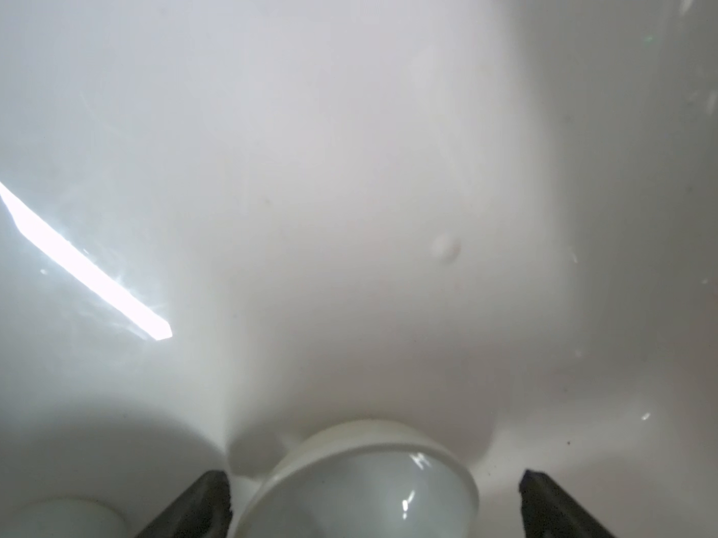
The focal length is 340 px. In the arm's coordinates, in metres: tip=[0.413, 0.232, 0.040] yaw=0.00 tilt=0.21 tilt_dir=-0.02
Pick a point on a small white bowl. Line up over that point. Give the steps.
Small white bowl: at (361, 512)
Spot straight below the gripper: (371, 485)
Error right in the picture ≈ -0.003 m
Error up in the picture ≈ -0.010 m
Picture right, in the arm's axes = (cos(yaw), sin(yaw)) = (cos(0.00), sin(0.00)) = (1.000, 0.000)
Picture up, in the arm's axes = (-sin(yaw), cos(yaw)) = (0.000, 1.000)
Move = error right × picture right + error up × picture up = -0.003 × (1.000, 0.000) + (-0.010) × (0.000, 1.000) = (-0.003, -0.010) m
New position = tip + move = (0.413, 0.232) + (-0.003, -0.010) = (0.410, 0.222) m
Distance to move = √((-0.003)² + (-0.010)²) = 0.010 m
Already lined up (within 0.02 m)? 0.010 < 0.02, so yes
